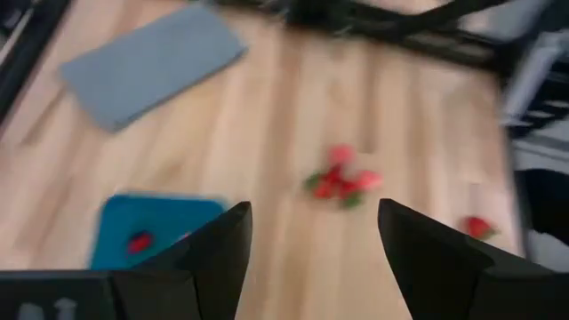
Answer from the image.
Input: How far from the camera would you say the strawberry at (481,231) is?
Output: around 417mm
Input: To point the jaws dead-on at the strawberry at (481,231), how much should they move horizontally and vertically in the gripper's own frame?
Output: 272mm to the right; 181mm down
